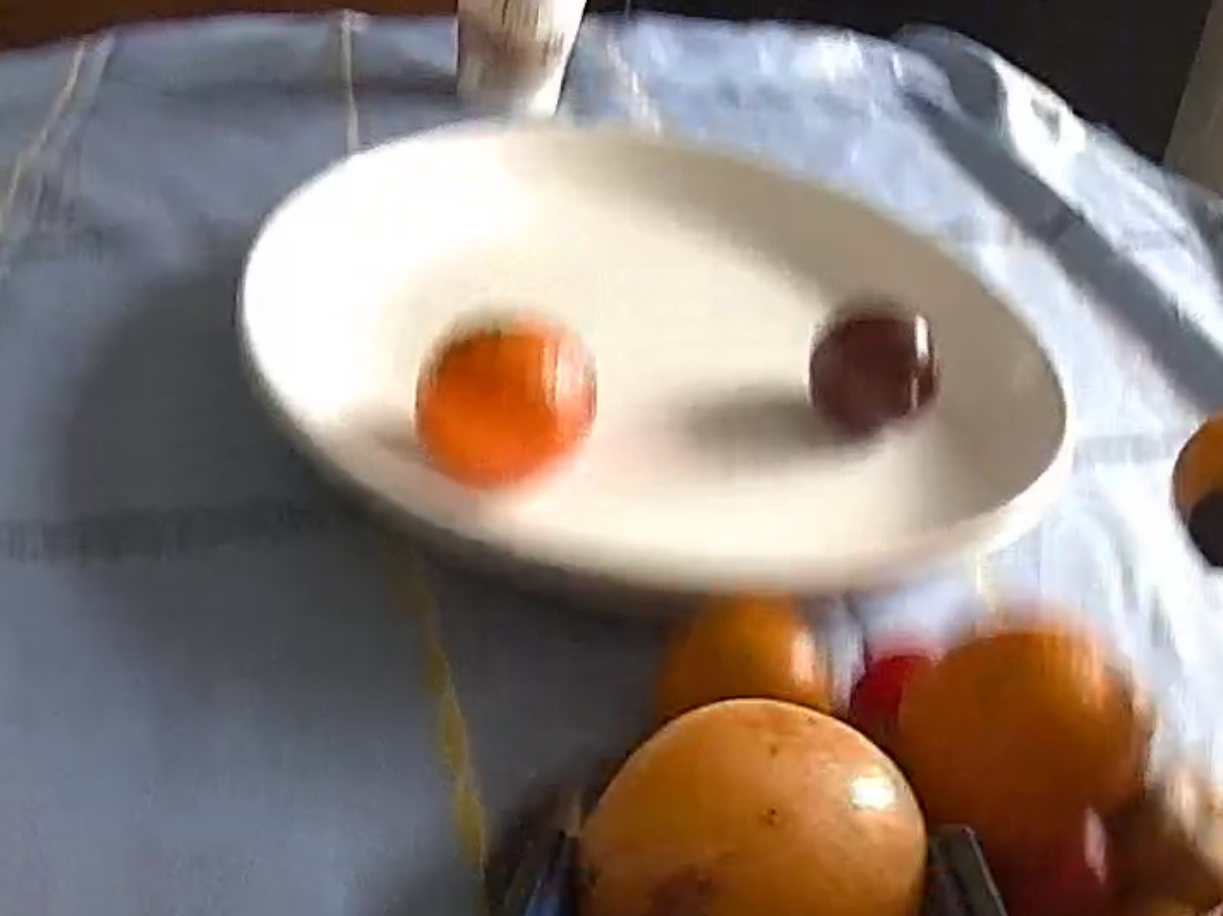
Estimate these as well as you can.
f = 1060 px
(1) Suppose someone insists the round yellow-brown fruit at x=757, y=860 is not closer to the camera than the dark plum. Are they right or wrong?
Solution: wrong
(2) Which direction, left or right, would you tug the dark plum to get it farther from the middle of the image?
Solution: right
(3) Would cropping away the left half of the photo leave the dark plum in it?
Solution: yes
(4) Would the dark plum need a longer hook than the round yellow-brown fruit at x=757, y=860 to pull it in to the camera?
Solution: yes
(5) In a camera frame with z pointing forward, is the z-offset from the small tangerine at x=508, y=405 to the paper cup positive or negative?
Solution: positive
